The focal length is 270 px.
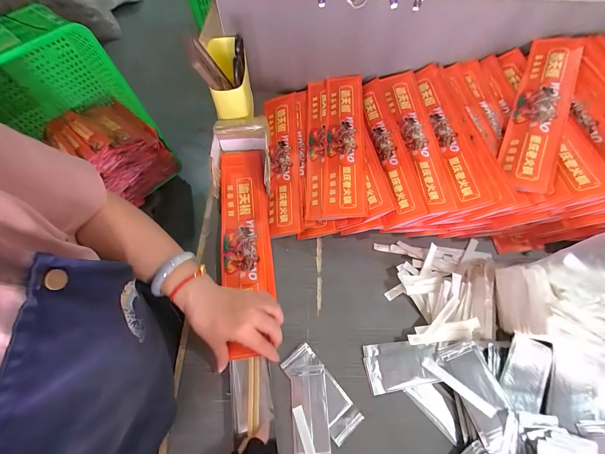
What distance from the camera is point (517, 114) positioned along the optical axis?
44.7 cm

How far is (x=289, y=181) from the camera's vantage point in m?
0.50

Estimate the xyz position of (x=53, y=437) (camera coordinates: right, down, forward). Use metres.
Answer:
(-0.171, 0.144, 0.184)

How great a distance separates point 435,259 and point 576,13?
494 mm

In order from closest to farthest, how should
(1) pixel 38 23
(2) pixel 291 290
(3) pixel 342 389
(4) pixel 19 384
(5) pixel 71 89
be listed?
(4) pixel 19 384 < (3) pixel 342 389 < (2) pixel 291 290 < (1) pixel 38 23 < (5) pixel 71 89

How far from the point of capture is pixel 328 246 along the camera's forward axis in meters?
0.47

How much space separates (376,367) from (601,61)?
61.7 cm

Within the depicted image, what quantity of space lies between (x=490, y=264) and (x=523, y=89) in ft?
1.00

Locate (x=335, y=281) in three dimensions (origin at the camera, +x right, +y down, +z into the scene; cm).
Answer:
(5.5, 9.0, 44.1)

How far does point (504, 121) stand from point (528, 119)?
3.1cm

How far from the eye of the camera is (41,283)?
19.3 cm

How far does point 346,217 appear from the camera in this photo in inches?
17.65

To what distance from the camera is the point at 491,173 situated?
416mm

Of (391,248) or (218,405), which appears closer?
(218,405)

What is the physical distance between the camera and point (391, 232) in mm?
475

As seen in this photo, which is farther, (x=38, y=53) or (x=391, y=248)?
(x=38, y=53)

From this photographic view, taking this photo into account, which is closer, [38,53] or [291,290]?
[291,290]

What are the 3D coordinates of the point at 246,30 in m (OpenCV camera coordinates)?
(-0.123, -0.432, 0.592)

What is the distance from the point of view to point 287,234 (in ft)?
1.50

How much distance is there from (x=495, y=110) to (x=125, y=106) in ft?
4.31

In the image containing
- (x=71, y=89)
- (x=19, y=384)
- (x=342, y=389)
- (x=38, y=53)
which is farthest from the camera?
(x=71, y=89)

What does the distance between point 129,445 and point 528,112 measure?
679mm

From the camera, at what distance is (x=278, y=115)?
0.57 m
